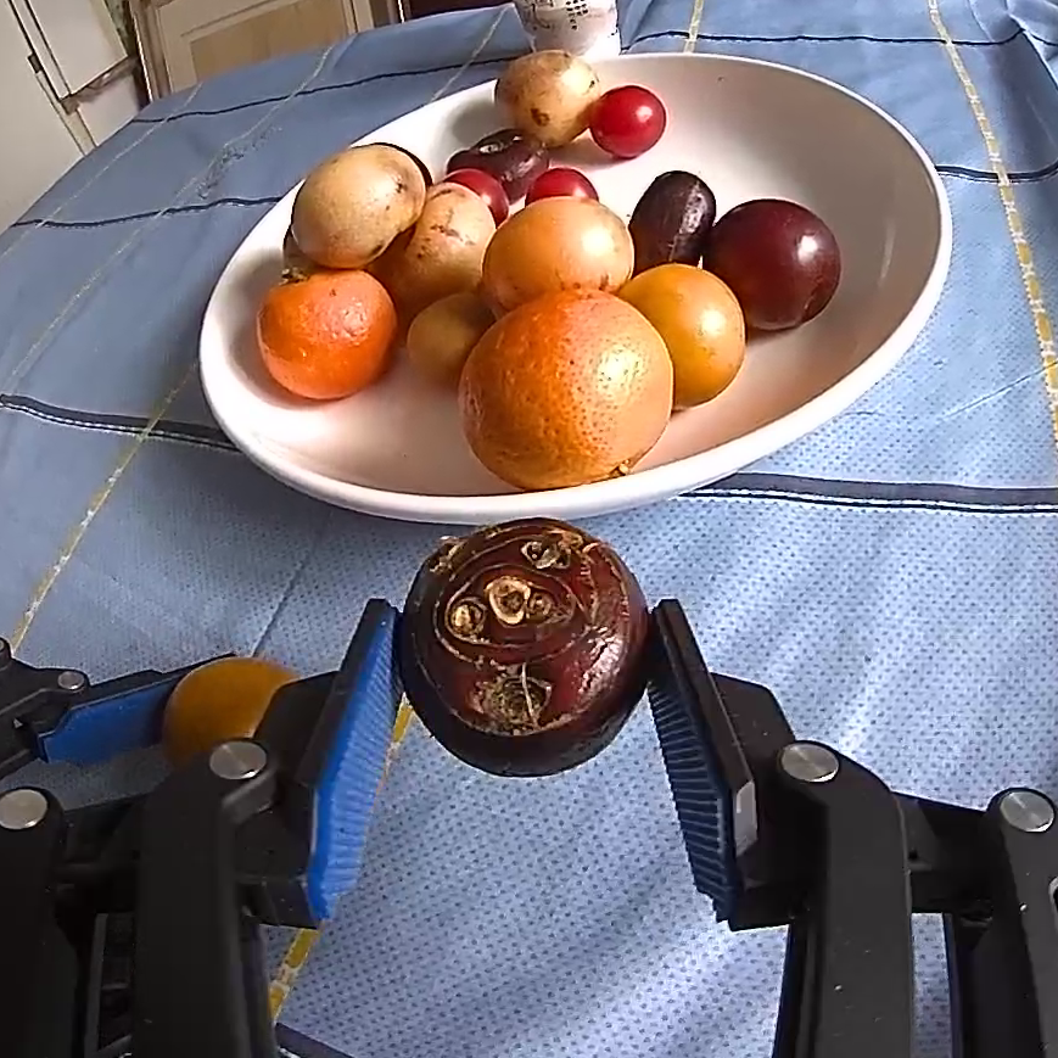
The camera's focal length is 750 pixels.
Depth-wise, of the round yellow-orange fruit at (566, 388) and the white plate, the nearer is the round yellow-orange fruit.
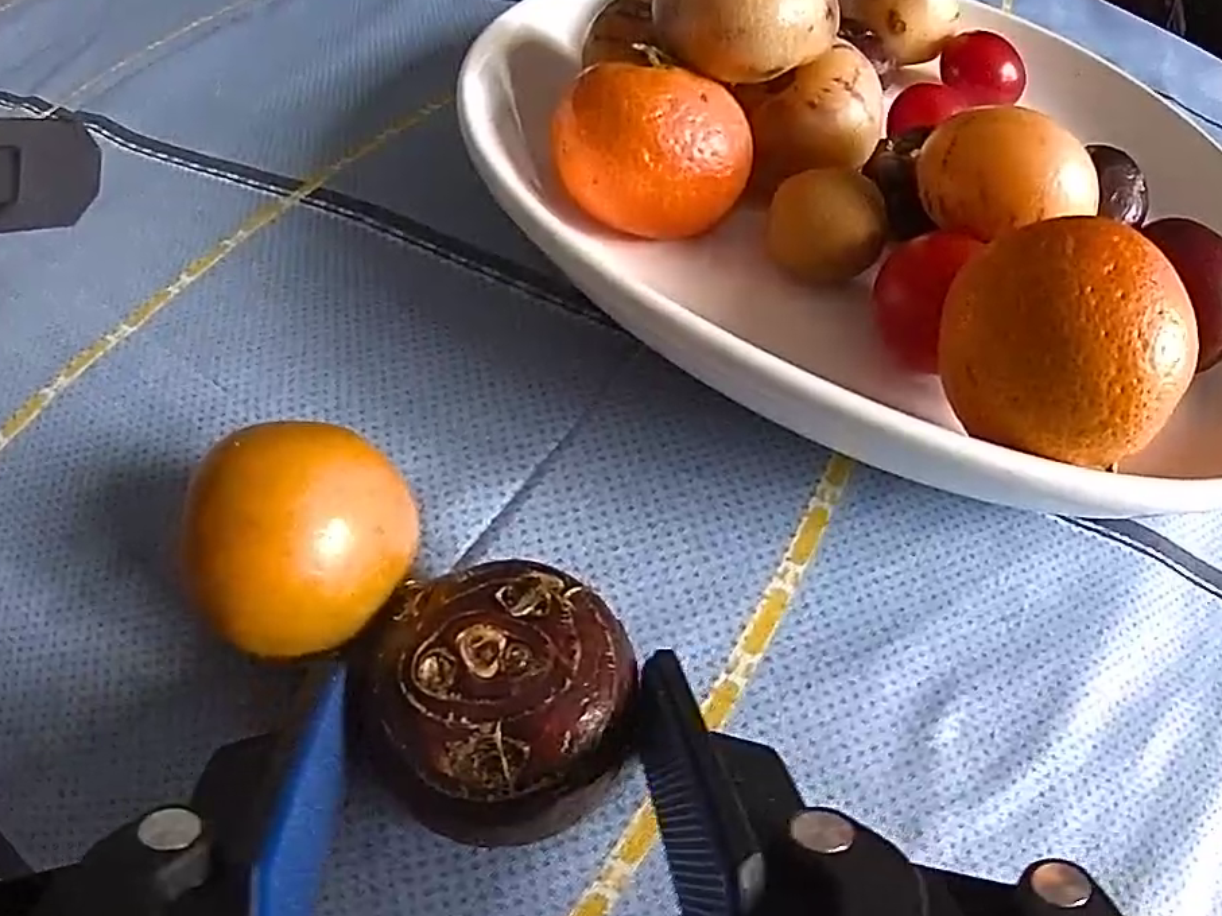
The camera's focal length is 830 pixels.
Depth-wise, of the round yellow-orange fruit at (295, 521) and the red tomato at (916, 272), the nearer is the round yellow-orange fruit.
